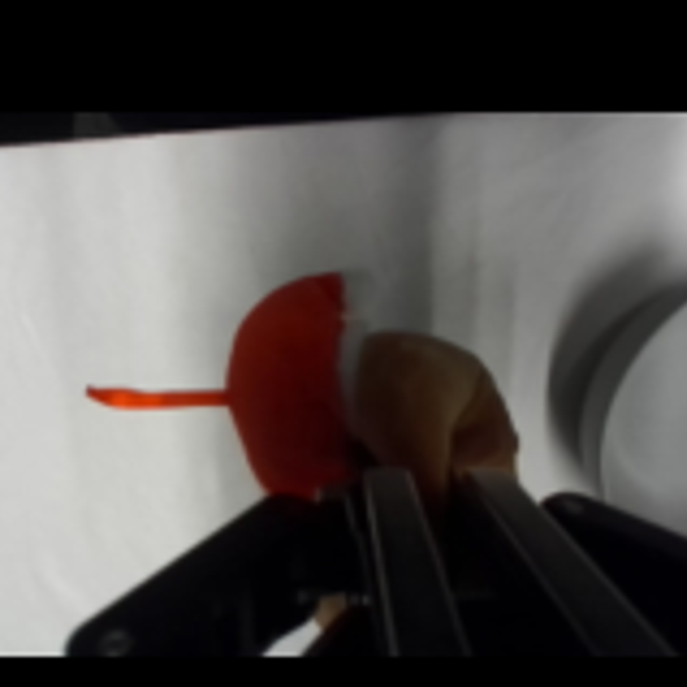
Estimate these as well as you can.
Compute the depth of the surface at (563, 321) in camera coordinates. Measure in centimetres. roughly 30.5cm
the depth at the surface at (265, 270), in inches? roughly 11.3in
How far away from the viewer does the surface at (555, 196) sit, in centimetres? roughly 29.6cm
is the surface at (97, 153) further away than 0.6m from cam no
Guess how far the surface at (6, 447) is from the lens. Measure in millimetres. roughly 288mm
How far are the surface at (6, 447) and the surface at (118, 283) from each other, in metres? roughly 0.121m
